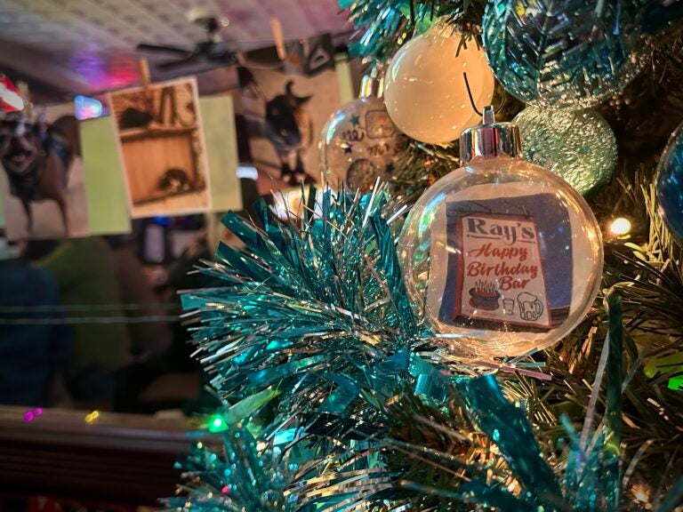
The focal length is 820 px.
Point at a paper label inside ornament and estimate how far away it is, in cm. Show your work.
Position in the image: (503, 264)
Edges: (430, 292), (571, 236)
Apparent span = √((571 − 430)² + (292 − 236)²) = 152 px
Physical span ≈ 5.8 cm
Depth = focal length × physical span / apparent span = 820 × 5.8 / 152 = 31.3 cm
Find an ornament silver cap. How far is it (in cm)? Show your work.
Position in the image: (490, 139)
Edges: (460, 145), (518, 133)
Apparent span = √((518 − 460)² + (145 − 133)²) = 59 px
Physical span ≈ 2.4 cm
Depth = focal length × physical span / apparent span = 820 × 2.4 / 59 = 33.4 cm
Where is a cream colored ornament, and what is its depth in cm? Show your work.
Position in the image: (437, 85)
Edges: (413, 138), (461, 34)
Apparent span = √((461 − 413)² + (138 − 34)²) = 115 px
Physical span ≈ 5.6 cm
Depth = focal length × physical span / apparent span = 820 × 5.6 / 115 = 39.9 cm
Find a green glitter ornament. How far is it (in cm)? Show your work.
Position in the image: (569, 145)
Edges: (515, 117), (614, 168)
Apparent span = √((614 − 515)² + (168 − 117)²) = 111 px
Physical span ≈ 5.1 cm
Depth = focal length × physical span / apparent span = 820 × 5.1 / 111 = 37.7 cm
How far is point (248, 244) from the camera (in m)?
0.367
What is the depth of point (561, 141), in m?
0.374
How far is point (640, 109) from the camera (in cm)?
40.6
